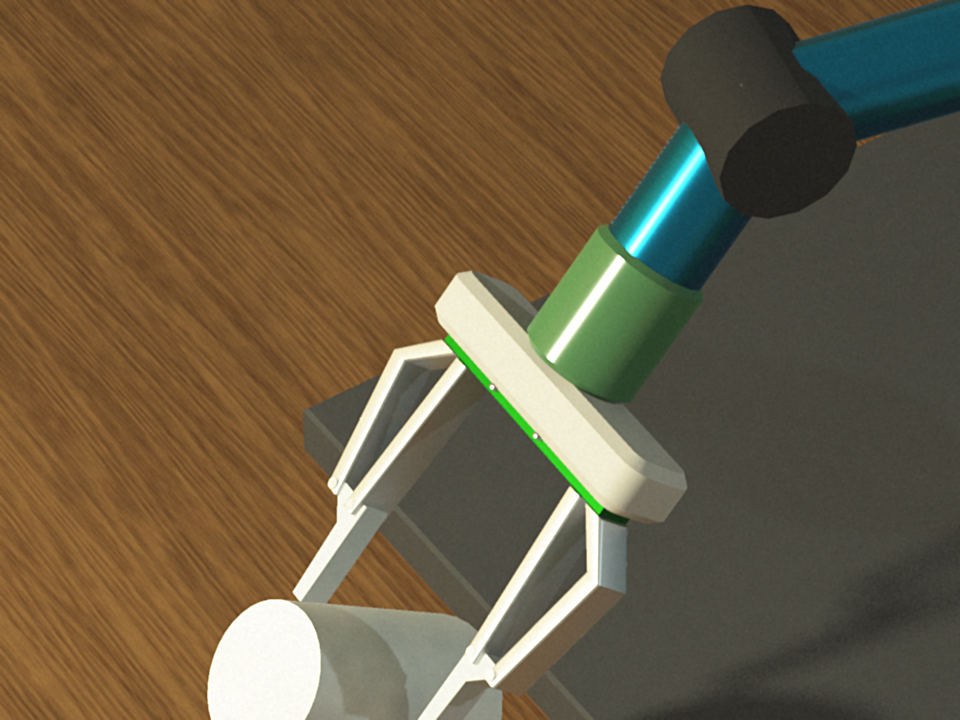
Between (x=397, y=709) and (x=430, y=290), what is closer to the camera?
(x=397, y=709)

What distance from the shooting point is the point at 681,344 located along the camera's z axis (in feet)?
6.513

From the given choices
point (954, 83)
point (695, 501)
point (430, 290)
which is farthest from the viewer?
point (430, 290)

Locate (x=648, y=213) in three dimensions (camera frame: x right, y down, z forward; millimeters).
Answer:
(65, -56, 1587)

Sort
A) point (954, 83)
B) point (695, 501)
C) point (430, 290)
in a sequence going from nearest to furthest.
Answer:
point (954, 83) < point (695, 501) < point (430, 290)

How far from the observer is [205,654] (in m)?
3.033

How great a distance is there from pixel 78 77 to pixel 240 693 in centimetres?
190.5

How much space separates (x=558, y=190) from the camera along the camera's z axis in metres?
3.393

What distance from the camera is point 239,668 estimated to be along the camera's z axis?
1.642 metres

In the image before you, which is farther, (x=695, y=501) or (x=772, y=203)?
(x=695, y=501)

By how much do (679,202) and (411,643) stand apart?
0.213m

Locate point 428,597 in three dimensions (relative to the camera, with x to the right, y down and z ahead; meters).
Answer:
(-0.038, 0.176, 3.074)

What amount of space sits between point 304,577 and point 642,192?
0.224 meters

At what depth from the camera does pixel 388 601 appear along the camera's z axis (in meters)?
3.071

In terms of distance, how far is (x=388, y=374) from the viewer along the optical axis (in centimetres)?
168.0

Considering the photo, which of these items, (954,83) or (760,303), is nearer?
(954,83)

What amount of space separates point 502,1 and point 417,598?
27.33 inches

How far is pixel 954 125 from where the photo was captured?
82.63 inches

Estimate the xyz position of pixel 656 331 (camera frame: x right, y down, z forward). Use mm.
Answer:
(68, -11, 1595)

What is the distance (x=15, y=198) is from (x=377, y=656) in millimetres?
1800

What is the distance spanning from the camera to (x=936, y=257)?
2029mm

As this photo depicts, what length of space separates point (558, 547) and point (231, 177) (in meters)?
1.833

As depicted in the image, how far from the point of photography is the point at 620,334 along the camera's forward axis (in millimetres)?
1591
